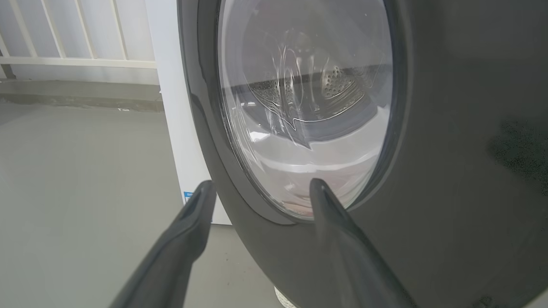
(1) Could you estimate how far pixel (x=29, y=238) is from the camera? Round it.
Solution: 0.53 m.
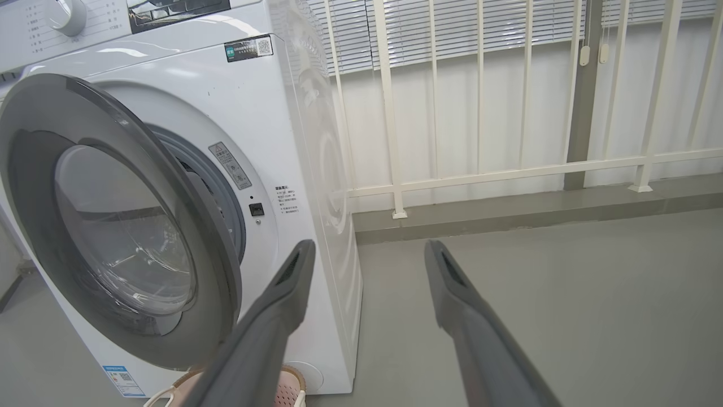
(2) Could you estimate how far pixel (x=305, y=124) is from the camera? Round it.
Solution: 0.47 m.
